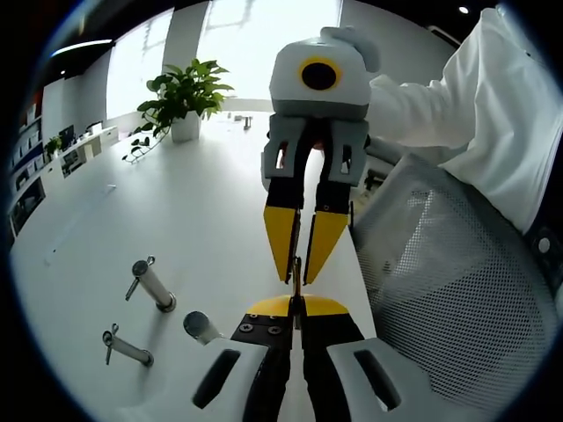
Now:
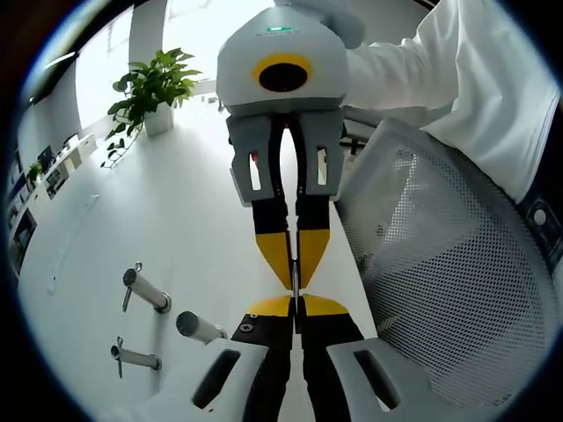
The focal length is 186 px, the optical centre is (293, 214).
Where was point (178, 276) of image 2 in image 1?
[187, 279]
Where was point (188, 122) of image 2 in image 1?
[214, 135]
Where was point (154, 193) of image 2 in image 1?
[173, 196]
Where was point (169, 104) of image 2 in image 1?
[198, 114]
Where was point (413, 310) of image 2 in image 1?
[419, 338]
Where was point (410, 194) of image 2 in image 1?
[424, 227]
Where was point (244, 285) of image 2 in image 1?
[255, 298]
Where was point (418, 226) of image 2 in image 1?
[429, 257]
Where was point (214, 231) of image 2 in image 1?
[230, 242]
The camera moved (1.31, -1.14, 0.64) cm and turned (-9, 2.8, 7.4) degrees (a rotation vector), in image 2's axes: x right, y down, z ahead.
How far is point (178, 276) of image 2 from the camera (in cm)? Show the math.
Same point in image 1: (187, 279)
Lens distortion: too large to triangulate
Estimated depth: about 18.4 cm
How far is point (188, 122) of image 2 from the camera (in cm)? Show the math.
Same point in image 1: (214, 135)
Lens distortion: too large to triangulate
Estimated depth: about 63.3 cm
